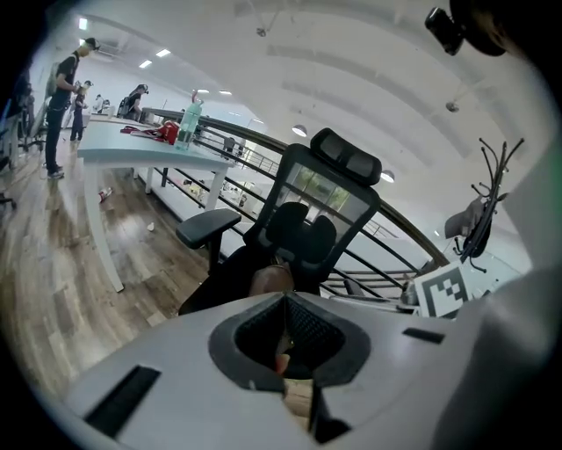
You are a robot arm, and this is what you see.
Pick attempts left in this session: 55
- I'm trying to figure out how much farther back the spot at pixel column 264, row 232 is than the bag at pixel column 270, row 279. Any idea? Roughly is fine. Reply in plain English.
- Approximately 183 millimeters.
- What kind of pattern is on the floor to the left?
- The floor has a wood-plank pattern in brownish-gray tones.
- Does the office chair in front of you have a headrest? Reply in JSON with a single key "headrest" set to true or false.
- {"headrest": true}
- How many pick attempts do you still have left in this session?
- I have 55 pick attempts left in this session.
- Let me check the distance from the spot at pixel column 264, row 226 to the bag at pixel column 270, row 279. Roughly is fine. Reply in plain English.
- About 252 millimeters.
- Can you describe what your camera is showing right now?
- A fisheye view over a gripper shows a black office chair beside a railing, a white table with a bottle and red items on it, a coat rack on the right, and several people standing on the left in a bright indoor space.
